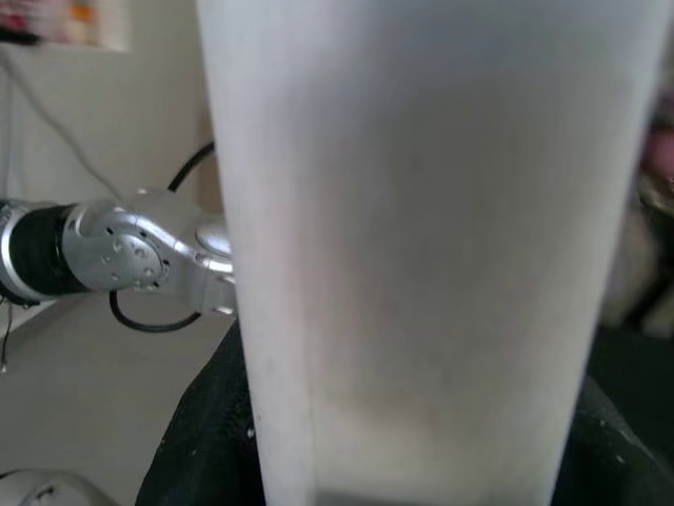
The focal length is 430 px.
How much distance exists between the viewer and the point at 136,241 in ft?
0.85

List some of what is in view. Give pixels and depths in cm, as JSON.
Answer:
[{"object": "leg", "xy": [421, 242], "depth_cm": 4.6}]

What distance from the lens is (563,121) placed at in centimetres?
4.2

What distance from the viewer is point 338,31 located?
0.133 ft

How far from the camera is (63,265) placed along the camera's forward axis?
10.64 inches

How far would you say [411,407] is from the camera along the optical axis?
0.172ft

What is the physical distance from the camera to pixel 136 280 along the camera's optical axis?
0.27m

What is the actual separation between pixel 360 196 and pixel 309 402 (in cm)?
2.7

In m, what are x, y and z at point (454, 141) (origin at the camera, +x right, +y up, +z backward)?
(0.012, 0.011, -0.043)

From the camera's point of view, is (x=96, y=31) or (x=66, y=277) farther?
(x=96, y=31)

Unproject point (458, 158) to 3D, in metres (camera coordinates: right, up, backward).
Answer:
(0.012, 0.009, -0.043)

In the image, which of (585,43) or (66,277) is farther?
(66,277)

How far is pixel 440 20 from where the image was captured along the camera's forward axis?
3.9 cm

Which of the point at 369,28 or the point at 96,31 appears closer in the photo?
the point at 369,28

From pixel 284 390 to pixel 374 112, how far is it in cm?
3.6

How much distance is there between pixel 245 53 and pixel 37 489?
1.571 feet

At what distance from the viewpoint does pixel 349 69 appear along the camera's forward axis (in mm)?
41
